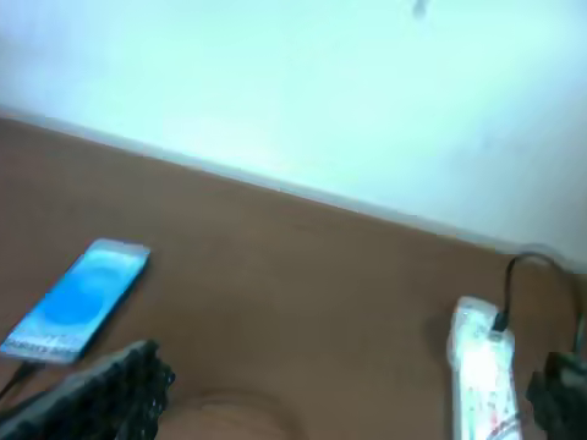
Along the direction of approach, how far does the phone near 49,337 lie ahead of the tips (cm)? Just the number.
23

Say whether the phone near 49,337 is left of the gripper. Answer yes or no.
Yes.

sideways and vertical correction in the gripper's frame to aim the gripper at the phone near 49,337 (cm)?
left: 31 and down: 20

